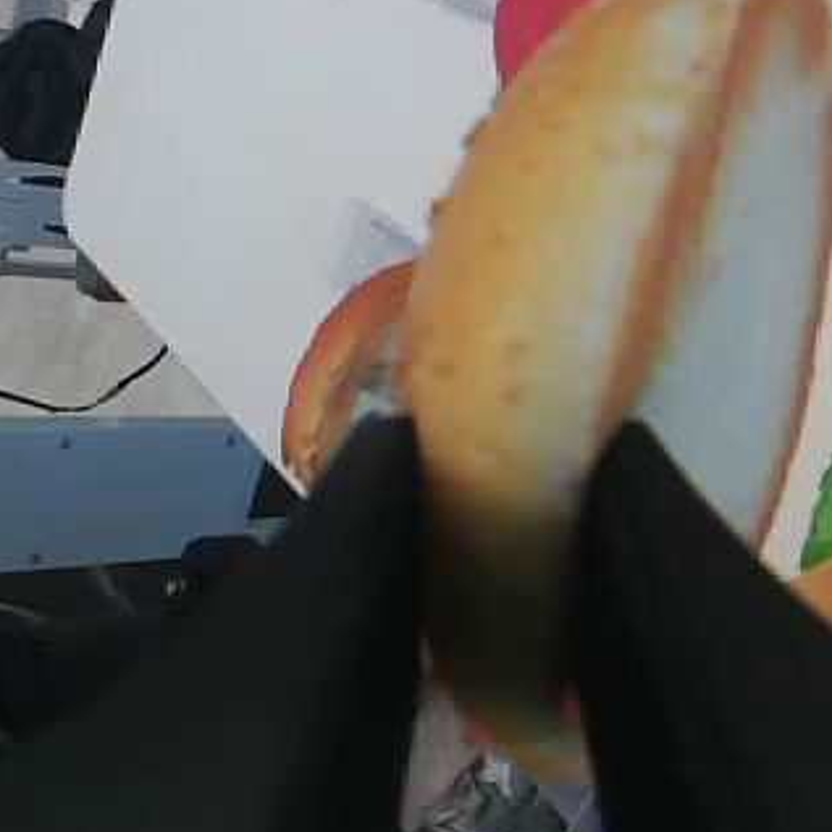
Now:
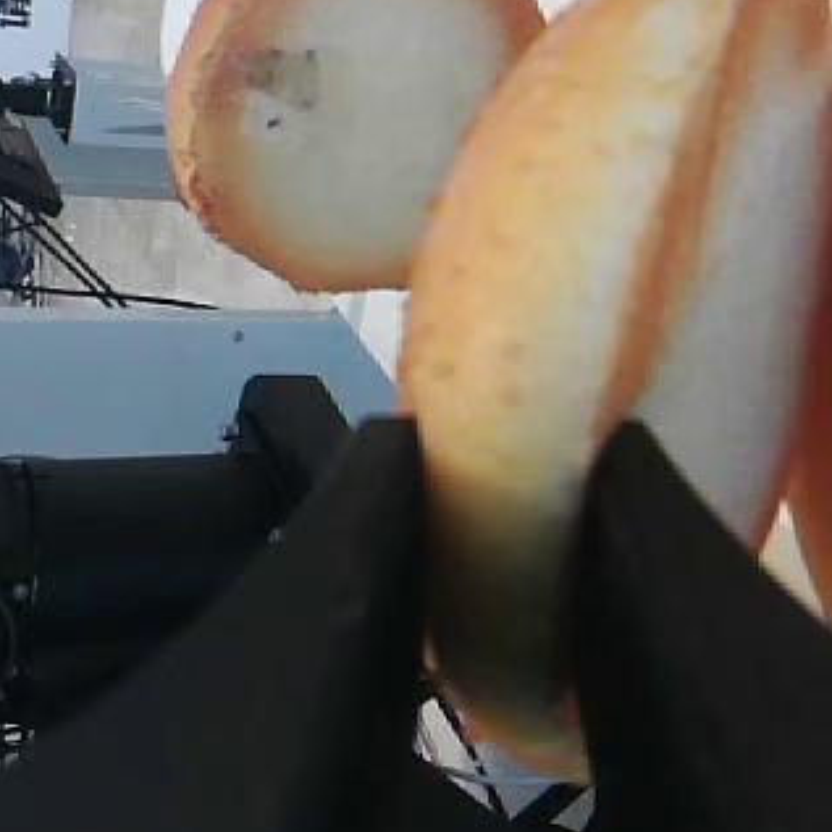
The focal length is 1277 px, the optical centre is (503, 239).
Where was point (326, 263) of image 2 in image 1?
hidden
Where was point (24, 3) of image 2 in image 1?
out of view
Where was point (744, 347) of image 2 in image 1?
moved
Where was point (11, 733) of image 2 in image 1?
out of view
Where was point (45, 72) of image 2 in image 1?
out of view
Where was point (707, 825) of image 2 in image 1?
on the gripper
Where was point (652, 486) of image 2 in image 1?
on the gripper
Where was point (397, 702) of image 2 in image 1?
on the gripper
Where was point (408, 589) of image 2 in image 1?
on the gripper
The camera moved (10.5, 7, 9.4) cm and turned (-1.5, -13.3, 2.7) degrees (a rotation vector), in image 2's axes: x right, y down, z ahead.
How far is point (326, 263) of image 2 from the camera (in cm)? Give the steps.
Match in image 1: hidden, so can't triangulate
Depth ≈ 31.1 cm
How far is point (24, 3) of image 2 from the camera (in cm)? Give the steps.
Match in image 1: out of view, so can't triangulate
Depth ≈ 250.7 cm
